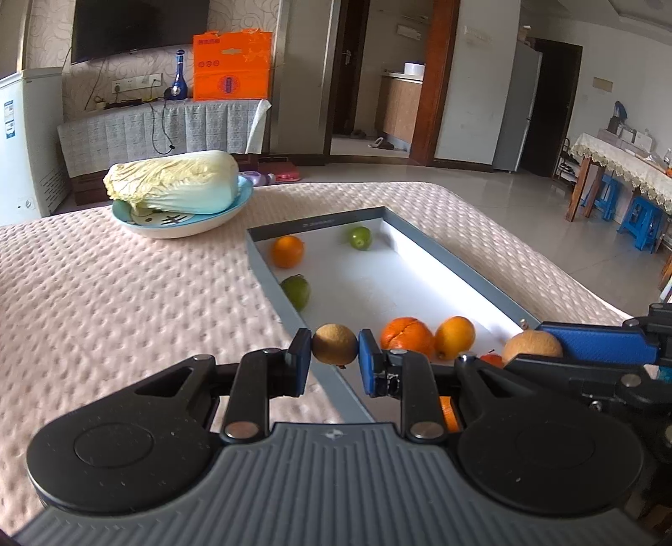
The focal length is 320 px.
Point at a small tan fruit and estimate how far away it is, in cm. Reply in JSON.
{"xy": [334, 342], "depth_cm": 13.9}
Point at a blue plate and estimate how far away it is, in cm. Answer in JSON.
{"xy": [185, 226], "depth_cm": 31.7}
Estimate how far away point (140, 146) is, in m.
1.341
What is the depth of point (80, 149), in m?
1.187
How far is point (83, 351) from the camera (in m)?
0.192
